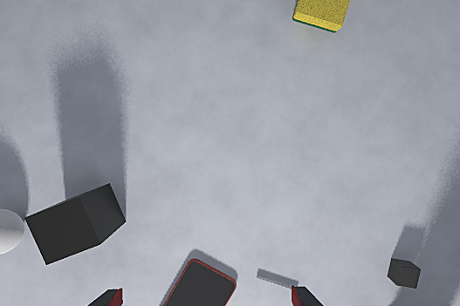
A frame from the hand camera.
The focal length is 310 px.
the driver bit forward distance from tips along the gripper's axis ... 11.3 in
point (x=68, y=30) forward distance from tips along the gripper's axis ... 11.3 in
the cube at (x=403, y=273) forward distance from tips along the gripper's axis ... 10.4 in
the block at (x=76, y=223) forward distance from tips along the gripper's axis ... 8.2 in
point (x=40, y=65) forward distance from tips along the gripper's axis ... 11.3 in
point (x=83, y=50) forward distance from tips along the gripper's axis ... 11.3 in
